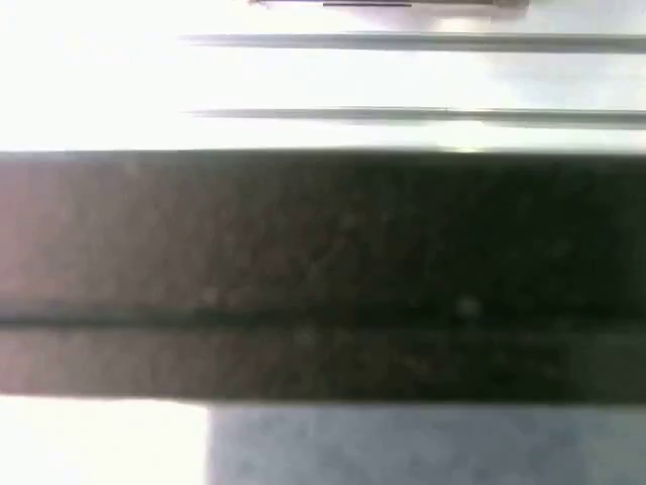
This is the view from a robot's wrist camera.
Q: Find the real distance, not the image one, between the spot at pixel (419, 25) and the spot at pixel (597, 31). A rough figure will do. Don't use digits.
A: Nine centimetres.
Q: For this image, determine the depth of the spot at pixel (597, 31). A rough figure will do. Don't use digits.
A: Twenty centimetres.
Q: How far does the spot at pixel (465, 101) sit from the spot at pixel (356, 38)? A rough figure will do. Don't use digits.
A: Six centimetres.
